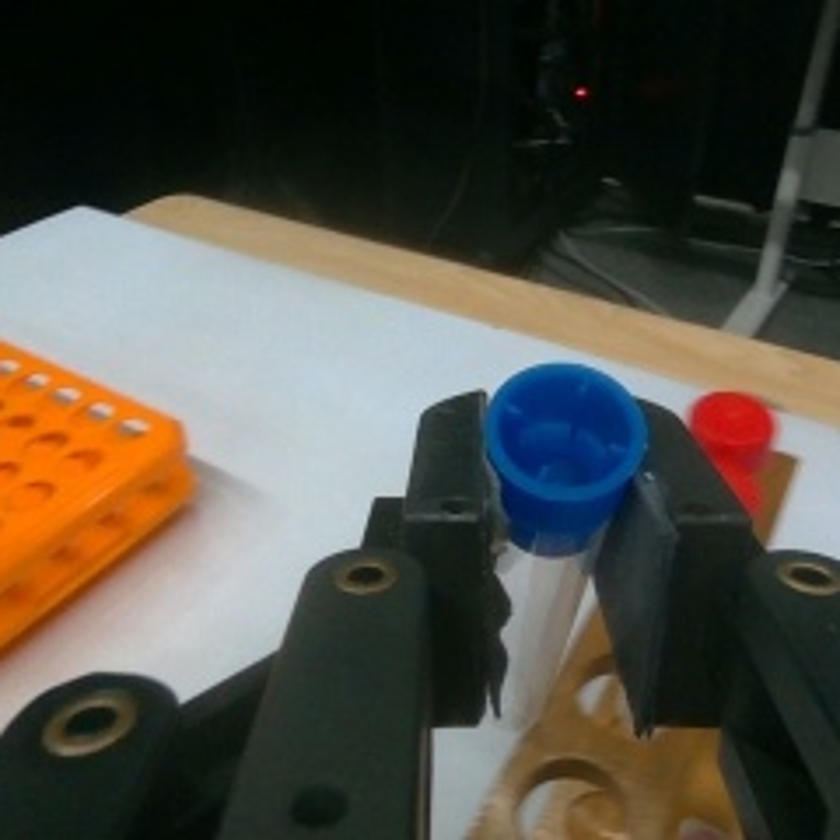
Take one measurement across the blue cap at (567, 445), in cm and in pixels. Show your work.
Actual size ≈ 2.1 cm
Opposite edges: (567, 365), (567, 551)
Apparent size = 551 - 365 = 186 px
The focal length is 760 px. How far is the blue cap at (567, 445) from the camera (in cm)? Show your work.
Distance from the camera = focal length × actual size / apparent size = 760 × 2.1 / 186 = 8.6 cm
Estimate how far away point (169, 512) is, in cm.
32.2
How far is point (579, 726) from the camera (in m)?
0.166
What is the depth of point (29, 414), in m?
0.322
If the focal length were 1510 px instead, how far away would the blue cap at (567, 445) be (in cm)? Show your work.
Distance from the camera = focal length × actual size / apparent size = 1510 × 2.1 / 186 = 17.0 cm
